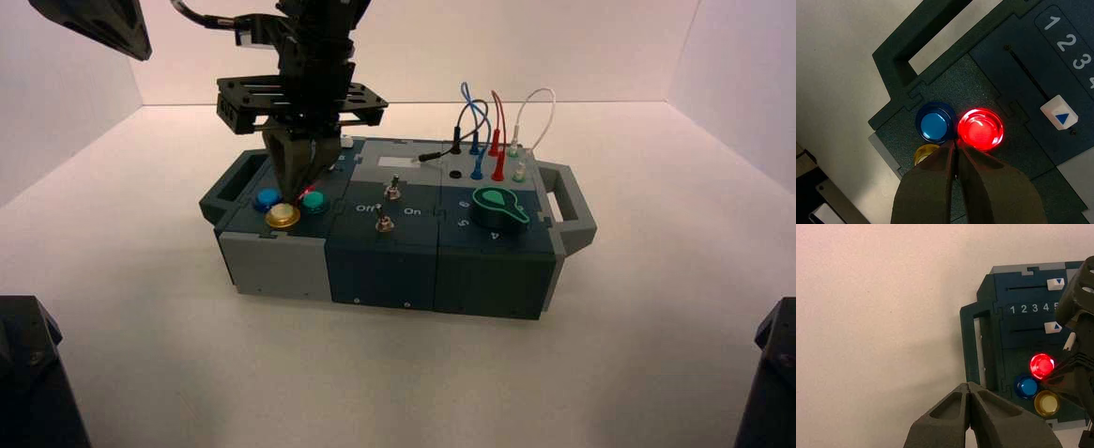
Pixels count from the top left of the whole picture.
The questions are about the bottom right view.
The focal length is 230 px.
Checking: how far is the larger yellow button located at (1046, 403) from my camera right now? 28.1 centimeters
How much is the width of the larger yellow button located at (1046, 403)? 3.0 centimeters
